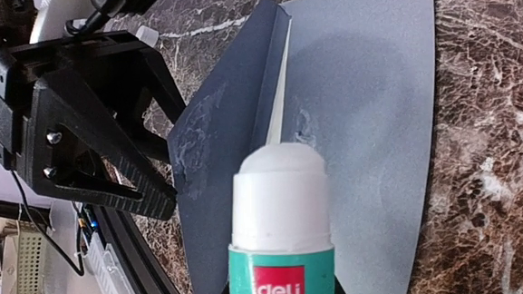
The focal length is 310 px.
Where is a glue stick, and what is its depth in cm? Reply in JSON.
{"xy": [281, 249], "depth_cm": 5.5}
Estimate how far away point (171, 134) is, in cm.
13.9
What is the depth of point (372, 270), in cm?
12.6
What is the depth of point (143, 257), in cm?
25.4
